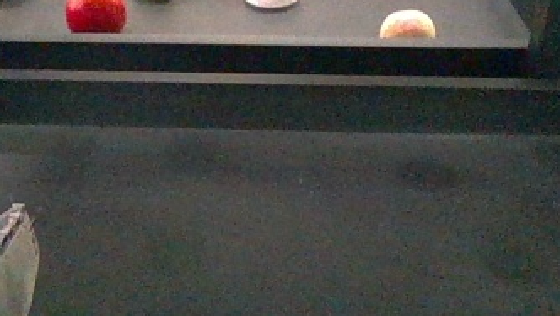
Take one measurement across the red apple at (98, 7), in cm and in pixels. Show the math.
Real span ≈ 9.1 cm
Edge pixels: (66, 7), (125, 7)
Span in the image = 125 - 66 = 59 px
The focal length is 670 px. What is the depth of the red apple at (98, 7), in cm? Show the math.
Distance from the camera = focal length · real span / span in the image = 670 · 9.1 / 59 = 103.3 cm
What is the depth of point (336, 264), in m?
0.662
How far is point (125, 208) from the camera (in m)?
0.735
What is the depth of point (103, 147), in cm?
82.6
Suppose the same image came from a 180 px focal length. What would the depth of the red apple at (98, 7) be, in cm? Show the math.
Distance from the camera = focal length · real span / span in the image = 180 · 9.1 / 59 = 27.8 cm
